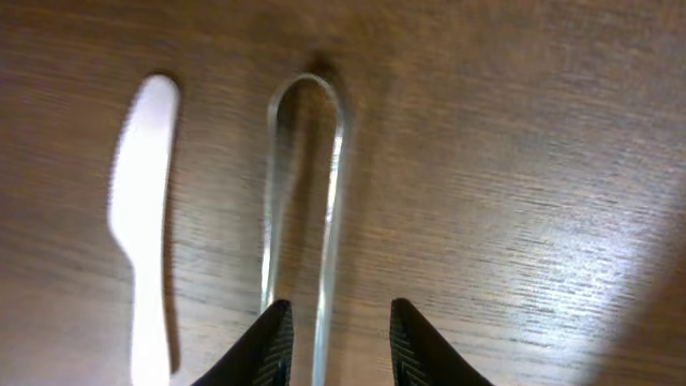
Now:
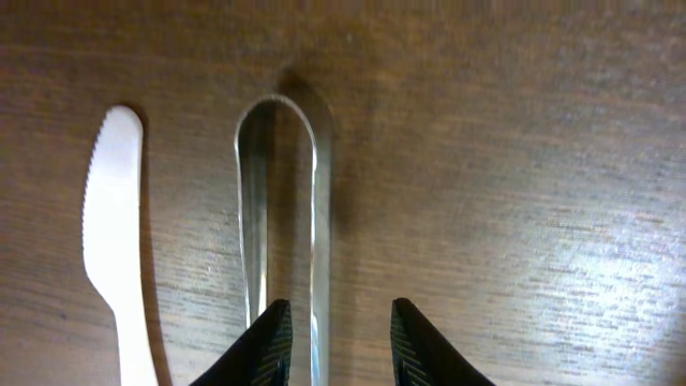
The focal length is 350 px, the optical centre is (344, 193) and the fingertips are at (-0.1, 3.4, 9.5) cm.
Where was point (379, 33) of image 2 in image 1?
[396, 27]
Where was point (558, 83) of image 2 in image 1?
[542, 80]
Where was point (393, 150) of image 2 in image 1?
[399, 129]
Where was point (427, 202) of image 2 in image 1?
[424, 176]
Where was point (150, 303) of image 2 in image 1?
[166, 260]
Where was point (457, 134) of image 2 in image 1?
[454, 119]
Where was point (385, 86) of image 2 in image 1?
[397, 72]
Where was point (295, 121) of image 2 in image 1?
[319, 98]
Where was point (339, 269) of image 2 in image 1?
[343, 234]
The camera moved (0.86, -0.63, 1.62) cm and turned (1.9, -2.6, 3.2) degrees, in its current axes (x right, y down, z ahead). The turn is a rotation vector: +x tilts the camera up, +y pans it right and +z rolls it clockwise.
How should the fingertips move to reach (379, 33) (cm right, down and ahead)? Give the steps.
In image 1: (396, 27)
Lens distortion: small
Without the rotation = (396, 27) rotated by (-1.9, 2.6, -3.2) degrees = (402, 37)
Shift in x = 402 - 379 = 23 px
Pixels from centre = 402 - 344 = 58 px
Depth = (focal length · move right - pixels from centre · move ahead) / shift = (350 · 0.86 - 58 · 1.62) / 23 = (301 - 93.96) / 23 = 207.04 / 23 = 9.0 cm
Right of the camera = (x - centre x) · depth / focal length = (379 - 344) · 9.0 / 350 = 0.9 cm
Down from the camera = (y - centre y) · depth / focal length = (33 - 193) · 9.0 / 350 = -4.1 cm
Offset = (right, down, depth) - fingertips = (0.9, -4.1, 9.0) - (-0.1, 3.4, 9.5) = (1.0, -7.5, -0.5) cm
Between the fingers? no
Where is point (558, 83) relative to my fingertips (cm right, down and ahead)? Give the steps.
In image 1: (542, 80)
Lens distortion: small
Without the rotation = (542, 80) rotated by (-1.9, 2.6, -3.2) degrees = (555, 78)
Shift in y = 78 - 83 = -5 px, too small to triangulate
Depth ≈ 8.8 cm
Right of the camera = (x - centre x) · depth / focal length = (558 - 344) · 8.8 / 350 = 5.4 cm
Down from the camera = (y - centre y) · depth / focal length = (83 - 193) · 8.8 / 350 = -2.8 cm
Offset = (right, down, depth) - fingertips = (5.4, -2.8, 8.8) - (-0.1, 3.4, 9.5) = (5.5, -6.2, -0.7) cm
Between the fingers? no
